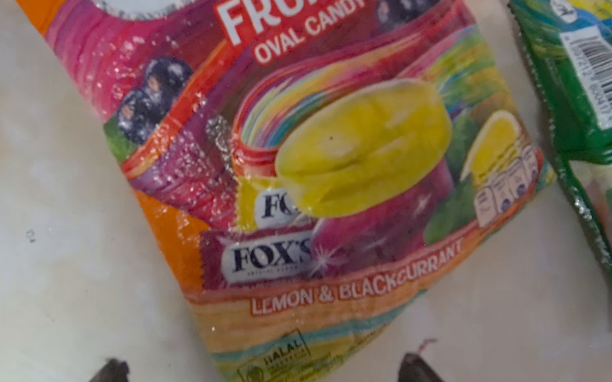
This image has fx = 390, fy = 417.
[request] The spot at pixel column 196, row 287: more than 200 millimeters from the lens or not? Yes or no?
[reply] No.
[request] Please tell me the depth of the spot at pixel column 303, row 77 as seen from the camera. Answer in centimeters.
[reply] Around 10.6 centimeters.
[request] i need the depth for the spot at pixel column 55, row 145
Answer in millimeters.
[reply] It's 117 millimeters away.
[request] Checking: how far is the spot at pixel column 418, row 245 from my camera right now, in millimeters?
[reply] The spot at pixel column 418, row 245 sits about 123 millimeters away.
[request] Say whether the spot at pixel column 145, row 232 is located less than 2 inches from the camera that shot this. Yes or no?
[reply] No.
